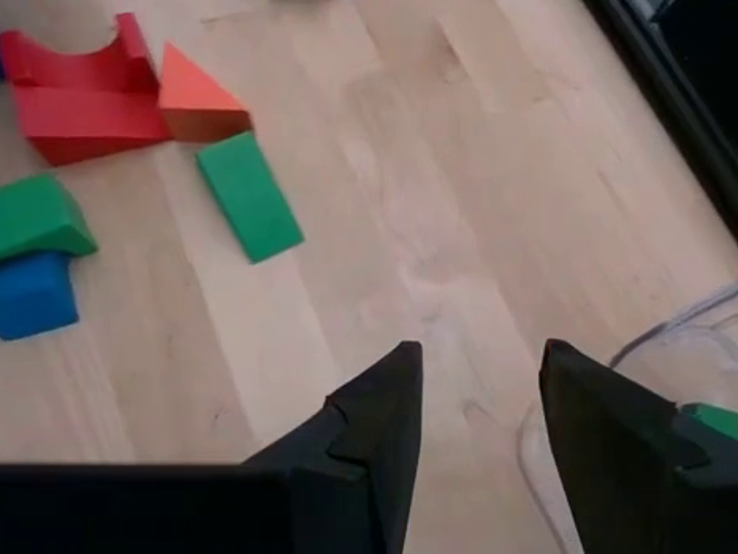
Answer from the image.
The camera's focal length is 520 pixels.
need the TCP aimed at the red arch block @ (x=114, y=68), camera frame up or down?
up
Tell me whether the red arch block @ (x=114, y=68) sits left of the fingers. Write 1 for yes and 0 for no.
1
What's the straight-line gap from fingertip to the blue block @ (x=19, y=301)? Report lengths in centimeters. Just the number.
21.5
What is the remaining forward travel for the fingers to reach the red arch block @ (x=114, y=68)? Report lengths in centimeters. Just the number.
19.2
